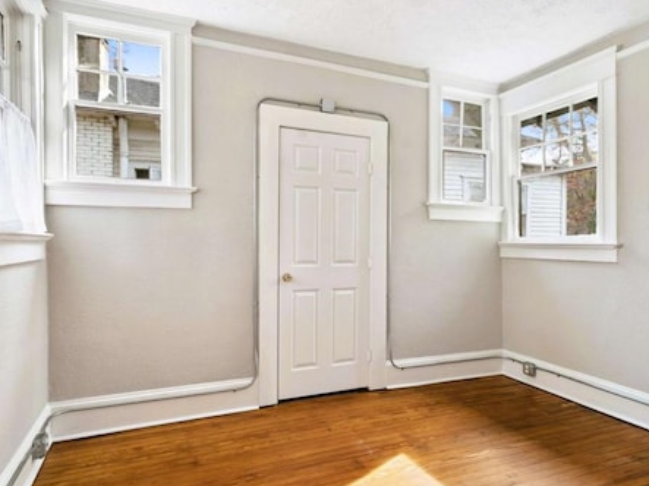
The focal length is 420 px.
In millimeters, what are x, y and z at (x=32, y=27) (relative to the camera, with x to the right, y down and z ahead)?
(-1666, -1241, 2571)

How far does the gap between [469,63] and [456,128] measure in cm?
58

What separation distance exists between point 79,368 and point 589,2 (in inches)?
157

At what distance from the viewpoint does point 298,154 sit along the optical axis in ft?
11.0

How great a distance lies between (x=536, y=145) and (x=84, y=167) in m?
3.64

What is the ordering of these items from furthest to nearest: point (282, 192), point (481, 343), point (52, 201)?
point (481, 343)
point (282, 192)
point (52, 201)

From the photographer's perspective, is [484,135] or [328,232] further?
[484,135]

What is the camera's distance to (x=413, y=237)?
3716mm

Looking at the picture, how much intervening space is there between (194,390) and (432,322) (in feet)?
6.75

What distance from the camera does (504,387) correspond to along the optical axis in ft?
11.9

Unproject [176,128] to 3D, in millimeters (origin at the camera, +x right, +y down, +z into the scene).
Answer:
(-1013, -793, 3021)

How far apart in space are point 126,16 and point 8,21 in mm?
699

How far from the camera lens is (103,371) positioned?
2.87 m

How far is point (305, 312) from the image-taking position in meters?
3.38

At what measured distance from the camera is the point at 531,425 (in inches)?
112

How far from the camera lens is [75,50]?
290 cm

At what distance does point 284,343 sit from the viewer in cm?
330

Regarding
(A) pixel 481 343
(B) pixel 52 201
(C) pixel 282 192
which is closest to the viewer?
(B) pixel 52 201

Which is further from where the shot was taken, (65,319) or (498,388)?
(498,388)

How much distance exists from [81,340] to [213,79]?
6.52 ft

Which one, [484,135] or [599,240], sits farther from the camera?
[484,135]

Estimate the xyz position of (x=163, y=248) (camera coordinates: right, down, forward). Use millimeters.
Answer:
(-1100, 38, 3003)

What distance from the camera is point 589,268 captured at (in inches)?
125
